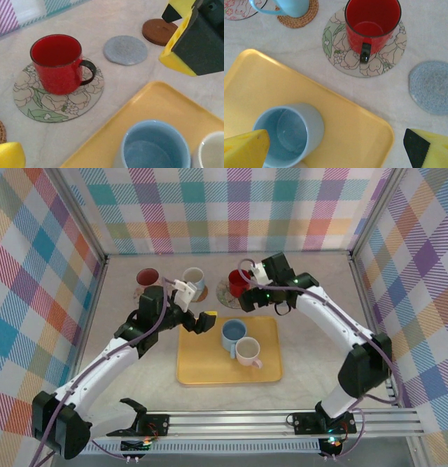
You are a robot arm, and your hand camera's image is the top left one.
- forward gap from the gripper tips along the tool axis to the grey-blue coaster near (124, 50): 413 millimeters.
